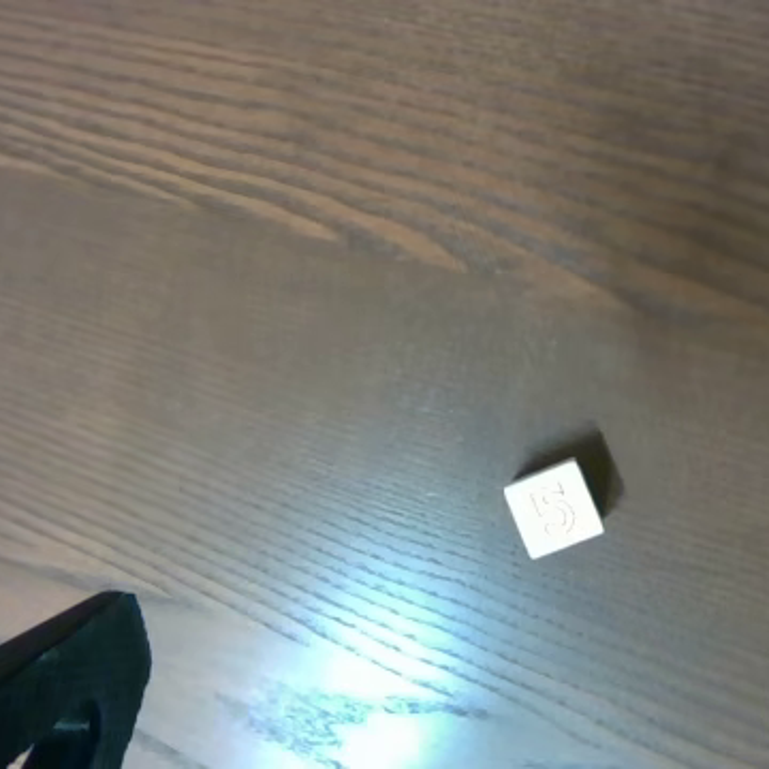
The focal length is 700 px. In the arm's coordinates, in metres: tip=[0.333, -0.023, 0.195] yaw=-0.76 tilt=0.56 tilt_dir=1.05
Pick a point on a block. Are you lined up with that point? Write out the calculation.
Block: at (554, 511)
Where the gripper would land: (523, 510)
Offset right in the picture ≈ 0.011 m
Offset up in the picture ≈ 0.000 m
Picture right, in the arm's axes = (cos(yaw), sin(yaw)) = (cos(-0.76), sin(-0.76)) = (0.725, -0.689)
Picture up, in the arm's axes = (-sin(yaw), cos(yaw)) = (0.689, 0.725)
Move = offset right × picture right + offset up × picture up = 0.011 × (0.725, -0.689) + 0.000 × (0.689, 0.725) = (0.008, -0.008) m
Target = tip + move = (0.333, -0.023) + (0.008, -0.008) = (0.341, -0.031) m
Length of the move = √(0.008² + (-0.008)²) = 0.011 m
Lined up (within 0.02 m)? 0.011 < 0.02, so yes
